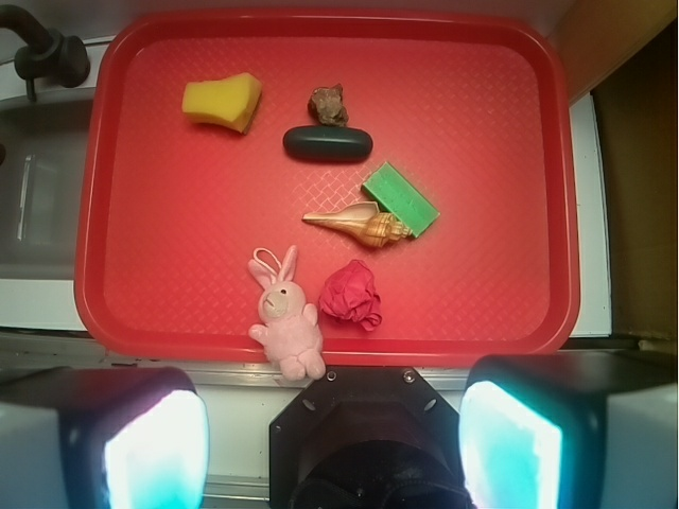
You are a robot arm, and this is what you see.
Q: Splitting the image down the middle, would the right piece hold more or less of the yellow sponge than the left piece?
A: less
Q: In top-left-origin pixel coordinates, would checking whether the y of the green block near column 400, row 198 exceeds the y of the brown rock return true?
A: yes
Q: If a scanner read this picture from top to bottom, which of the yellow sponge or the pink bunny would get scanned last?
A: the pink bunny
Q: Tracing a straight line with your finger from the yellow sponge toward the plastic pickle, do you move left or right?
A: right
